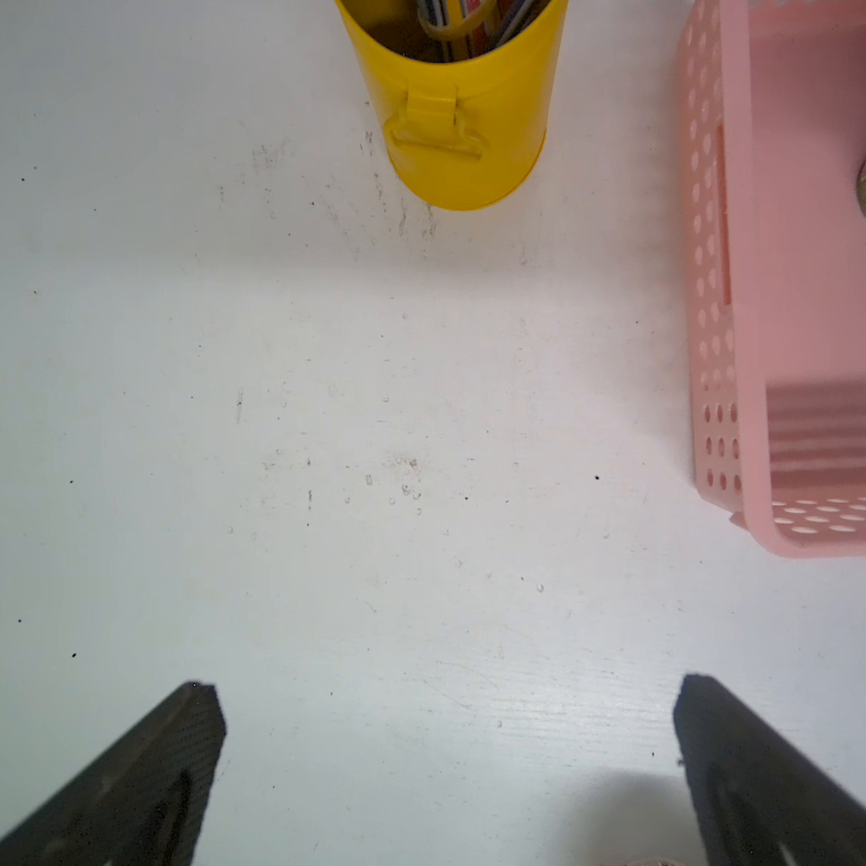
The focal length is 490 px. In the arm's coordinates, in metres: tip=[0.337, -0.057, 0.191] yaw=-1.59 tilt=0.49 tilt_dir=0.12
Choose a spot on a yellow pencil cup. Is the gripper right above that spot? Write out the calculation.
Yellow pencil cup: pixel (465, 112)
Where the gripper would land: (474, 526)
Error right in the image ≈ 0.000 m
Error up in the image ≈ 0.163 m
Image right, in the arm's axes = (cos(yaw), sin(yaw)) = (cos(-1.59), sin(-1.59)) = (-0.019, -1.000)
Image up, in the arm's axes = (-sin(yaw), cos(yaw)) = (1.000, -0.019)
Move = error right × image right + error up × image up = 0.000 × (-0.019, -1.000) + 0.163 × (1.000, -0.019) = (0.163, -0.003) m
Goal = tip + move = (0.337, -0.057) + (0.163, -0.003) = (0.500, -0.060) m
Distance to move = √(0.163² + (-0.003)²) = 0.163 m
Lined up (within 0.02 m)? 0.163 ≥ 0.02, so no
